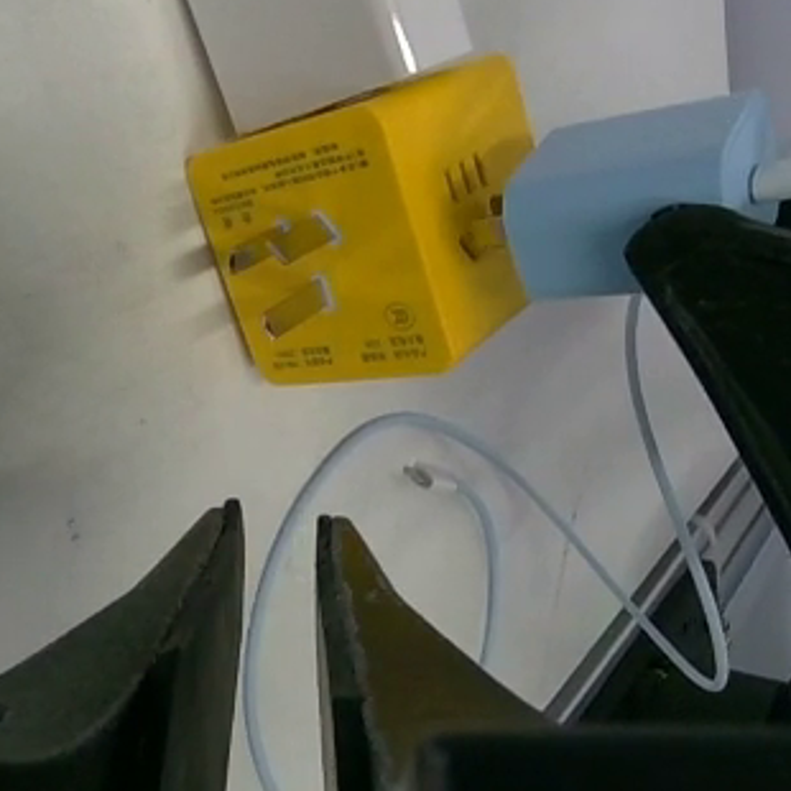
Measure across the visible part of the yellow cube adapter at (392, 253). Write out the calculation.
Physical size: about 5.9 cm
Edge pixels: (343, 106), (431, 370)
Size in pixels = sqrt((431 - 343)^2 + (370 - 106)^2) = 278 px
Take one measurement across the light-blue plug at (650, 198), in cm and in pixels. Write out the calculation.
Physical size: about 4.6 cm
Edge pixels: (504, 226), (752, 180)
Size in pixels = sqrt((752 - 504)^2 + (226 - 180)^2) = 252 px
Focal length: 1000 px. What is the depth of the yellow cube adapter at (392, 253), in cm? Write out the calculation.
Depth = focal length * physical size / size in pixels = 1000 * 5.9 / 278 = 21.2 cm
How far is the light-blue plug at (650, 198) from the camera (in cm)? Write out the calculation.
Depth = focal length * physical size / size in pixels = 1000 * 4.6 / 252 = 18.3 cm
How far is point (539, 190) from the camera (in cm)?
19.4
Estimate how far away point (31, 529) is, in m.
0.211
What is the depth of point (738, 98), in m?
0.187
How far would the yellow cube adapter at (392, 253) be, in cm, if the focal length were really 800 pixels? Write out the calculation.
Depth = focal length * physical size / size in pixels = 800 * 5.9 / 278 = 17.0 cm
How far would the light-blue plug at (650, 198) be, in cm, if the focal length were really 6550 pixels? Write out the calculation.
Depth = focal length * physical size / size in pixels = 6550 * 4.6 / 252 = 119.6 cm
